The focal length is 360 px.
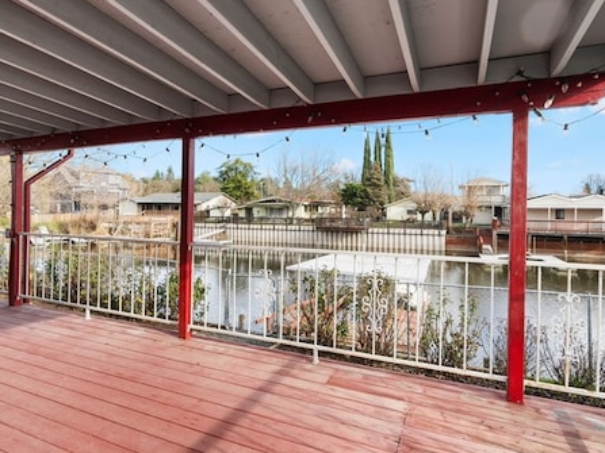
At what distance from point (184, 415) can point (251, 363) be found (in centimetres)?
81

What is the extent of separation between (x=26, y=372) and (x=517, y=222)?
362 centimetres

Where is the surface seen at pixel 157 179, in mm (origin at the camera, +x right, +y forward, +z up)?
(-14310, 35113, 4744)

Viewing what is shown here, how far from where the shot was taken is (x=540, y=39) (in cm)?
205

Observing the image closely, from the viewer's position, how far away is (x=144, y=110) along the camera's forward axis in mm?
3223

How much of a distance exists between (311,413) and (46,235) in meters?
3.70

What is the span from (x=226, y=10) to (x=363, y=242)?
14.0 m

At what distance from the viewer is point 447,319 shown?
11.4ft

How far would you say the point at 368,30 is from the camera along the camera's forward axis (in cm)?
197

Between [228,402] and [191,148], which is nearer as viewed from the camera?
[228,402]

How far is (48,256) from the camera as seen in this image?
5.23 metres

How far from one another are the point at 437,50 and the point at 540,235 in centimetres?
1476

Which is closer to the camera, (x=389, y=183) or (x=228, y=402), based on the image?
(x=228, y=402)

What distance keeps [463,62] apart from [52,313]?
478cm

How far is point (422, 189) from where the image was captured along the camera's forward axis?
79.1 feet

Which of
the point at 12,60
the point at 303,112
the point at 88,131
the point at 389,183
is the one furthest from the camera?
the point at 389,183

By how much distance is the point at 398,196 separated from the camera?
2767cm

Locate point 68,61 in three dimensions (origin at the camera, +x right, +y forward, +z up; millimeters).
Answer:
(-1386, 2063, 980)

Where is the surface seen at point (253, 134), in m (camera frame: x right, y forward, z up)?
(-0.45, 3.30, 0.86)

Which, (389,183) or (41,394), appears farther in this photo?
(389,183)

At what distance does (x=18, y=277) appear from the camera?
4411 millimetres

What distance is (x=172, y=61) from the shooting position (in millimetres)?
2354

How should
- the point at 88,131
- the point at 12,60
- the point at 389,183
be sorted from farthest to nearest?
the point at 389,183
the point at 88,131
the point at 12,60
